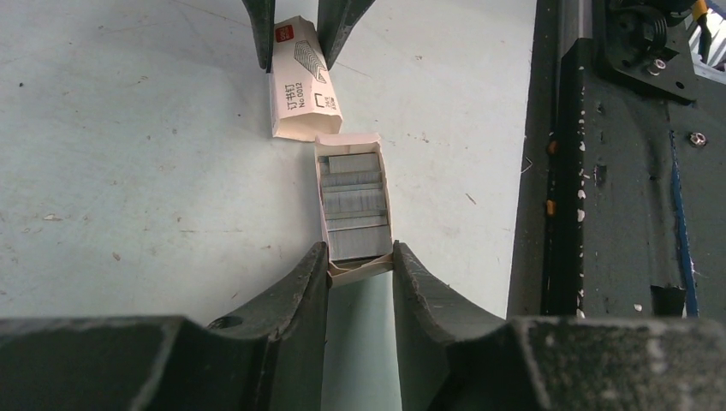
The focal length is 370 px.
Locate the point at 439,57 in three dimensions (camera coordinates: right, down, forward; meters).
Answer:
(0.045, -0.090, 0.221)

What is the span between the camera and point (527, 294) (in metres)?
0.185

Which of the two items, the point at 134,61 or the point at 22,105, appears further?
the point at 134,61

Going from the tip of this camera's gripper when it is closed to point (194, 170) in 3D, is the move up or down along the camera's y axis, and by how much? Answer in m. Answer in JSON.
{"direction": "up", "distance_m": 0.033}

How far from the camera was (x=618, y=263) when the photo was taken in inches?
7.31

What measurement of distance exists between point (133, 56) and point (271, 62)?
0.069 m

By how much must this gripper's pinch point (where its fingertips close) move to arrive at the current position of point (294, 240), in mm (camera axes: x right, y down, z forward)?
(-28, -4, 6)

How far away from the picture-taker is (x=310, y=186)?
0.551ft

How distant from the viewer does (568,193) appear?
0.207 metres

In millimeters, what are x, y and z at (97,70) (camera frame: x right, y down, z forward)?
(-124, -63, 168)

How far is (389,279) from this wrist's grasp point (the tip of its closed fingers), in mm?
20

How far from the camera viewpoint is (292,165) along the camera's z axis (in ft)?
0.558

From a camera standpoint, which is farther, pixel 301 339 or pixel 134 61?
pixel 134 61

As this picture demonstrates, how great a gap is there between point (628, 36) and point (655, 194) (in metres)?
0.123

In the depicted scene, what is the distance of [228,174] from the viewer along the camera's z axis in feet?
0.530

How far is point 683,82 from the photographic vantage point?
0.248 meters

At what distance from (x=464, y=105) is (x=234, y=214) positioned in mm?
139

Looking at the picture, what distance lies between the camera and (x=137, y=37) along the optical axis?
7.12 inches

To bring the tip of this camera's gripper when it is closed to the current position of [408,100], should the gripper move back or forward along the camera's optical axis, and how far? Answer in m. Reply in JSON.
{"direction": "forward", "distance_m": 0.052}

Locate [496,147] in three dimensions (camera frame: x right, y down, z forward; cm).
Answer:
(7.2, -3.2, 20.2)

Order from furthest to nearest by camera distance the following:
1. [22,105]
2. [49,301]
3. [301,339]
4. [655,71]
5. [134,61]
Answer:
[655,71]
[134,61]
[22,105]
[49,301]
[301,339]

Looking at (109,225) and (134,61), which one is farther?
(134,61)

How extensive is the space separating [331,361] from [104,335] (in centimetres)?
11.8

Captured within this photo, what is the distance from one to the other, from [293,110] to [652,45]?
257mm

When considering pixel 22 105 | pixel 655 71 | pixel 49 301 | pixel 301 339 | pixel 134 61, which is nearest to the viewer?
pixel 301 339

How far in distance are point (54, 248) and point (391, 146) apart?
146 millimetres

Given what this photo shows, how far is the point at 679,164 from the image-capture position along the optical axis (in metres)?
0.222
